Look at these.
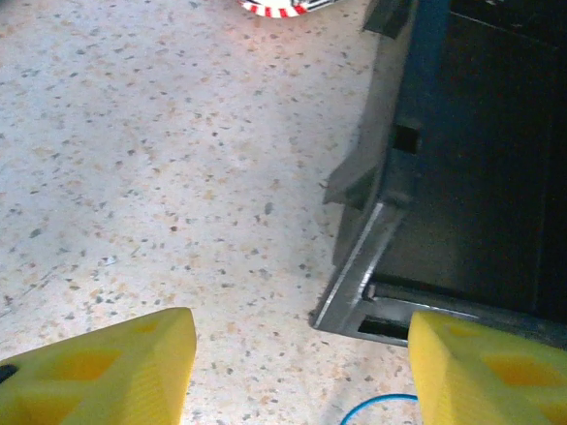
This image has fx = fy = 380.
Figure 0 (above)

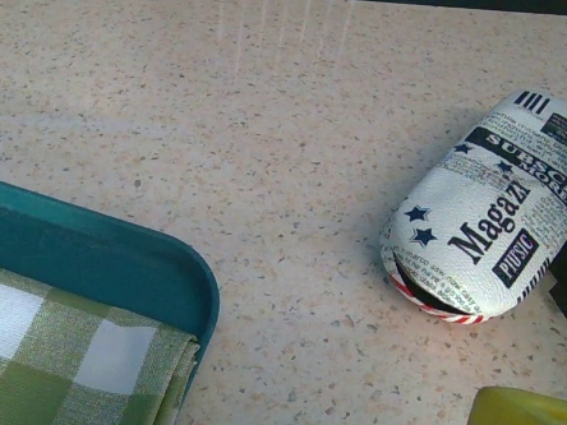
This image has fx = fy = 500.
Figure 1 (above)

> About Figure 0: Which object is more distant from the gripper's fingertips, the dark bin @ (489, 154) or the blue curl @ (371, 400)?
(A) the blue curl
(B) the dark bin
B
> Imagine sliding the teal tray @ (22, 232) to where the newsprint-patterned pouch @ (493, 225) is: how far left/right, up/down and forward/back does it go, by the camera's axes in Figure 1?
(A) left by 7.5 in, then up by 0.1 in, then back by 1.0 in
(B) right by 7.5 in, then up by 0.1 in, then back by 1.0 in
B
